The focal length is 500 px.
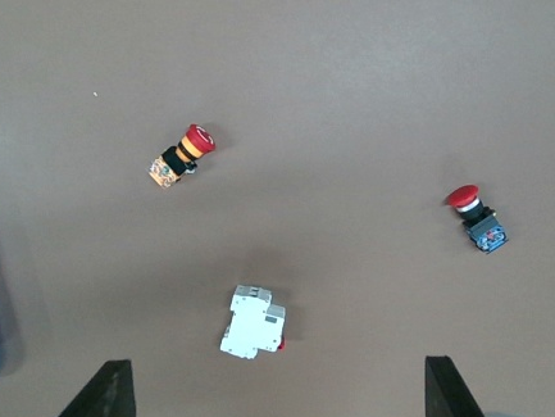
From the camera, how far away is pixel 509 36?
0.546 metres

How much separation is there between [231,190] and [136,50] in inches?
7.72

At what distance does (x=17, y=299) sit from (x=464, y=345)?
0.569 m

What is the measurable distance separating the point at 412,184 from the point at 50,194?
17.26 inches

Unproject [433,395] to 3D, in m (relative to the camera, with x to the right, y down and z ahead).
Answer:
(0.044, 0.052, 0.138)

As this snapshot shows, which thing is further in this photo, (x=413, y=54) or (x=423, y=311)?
(x=423, y=311)

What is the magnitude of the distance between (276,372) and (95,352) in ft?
0.763

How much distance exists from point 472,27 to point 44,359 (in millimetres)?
670

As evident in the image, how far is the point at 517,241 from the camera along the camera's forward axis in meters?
0.592

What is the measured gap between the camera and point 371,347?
0.632 meters

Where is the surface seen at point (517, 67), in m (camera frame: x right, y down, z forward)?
(0.279, -0.164, 0.552)

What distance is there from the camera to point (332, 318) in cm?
62.8

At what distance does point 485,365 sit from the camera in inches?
24.65

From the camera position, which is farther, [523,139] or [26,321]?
[26,321]

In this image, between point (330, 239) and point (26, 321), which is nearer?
point (330, 239)

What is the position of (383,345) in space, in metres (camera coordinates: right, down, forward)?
(0.136, 0.174, 0.630)

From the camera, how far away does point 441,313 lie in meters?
0.617

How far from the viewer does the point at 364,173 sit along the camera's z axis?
23.19 inches

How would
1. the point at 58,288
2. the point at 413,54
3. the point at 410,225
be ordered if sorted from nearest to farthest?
the point at 413,54 < the point at 410,225 < the point at 58,288

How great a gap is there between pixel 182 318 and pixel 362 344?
0.229 m

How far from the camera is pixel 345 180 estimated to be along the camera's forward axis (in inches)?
23.31

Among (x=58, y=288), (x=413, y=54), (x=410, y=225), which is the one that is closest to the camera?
(x=413, y=54)

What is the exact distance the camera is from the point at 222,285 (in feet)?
2.063
